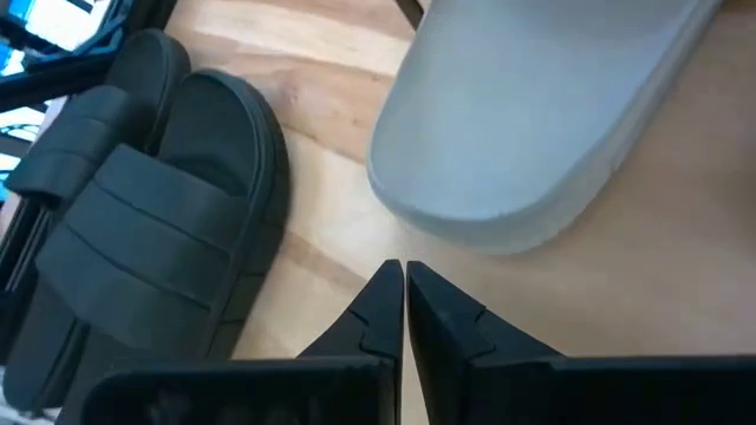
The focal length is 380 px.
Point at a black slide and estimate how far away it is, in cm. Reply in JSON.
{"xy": [156, 255], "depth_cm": 16.4}
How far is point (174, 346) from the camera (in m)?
0.165
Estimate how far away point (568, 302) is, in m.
0.123
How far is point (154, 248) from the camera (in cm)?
16.5
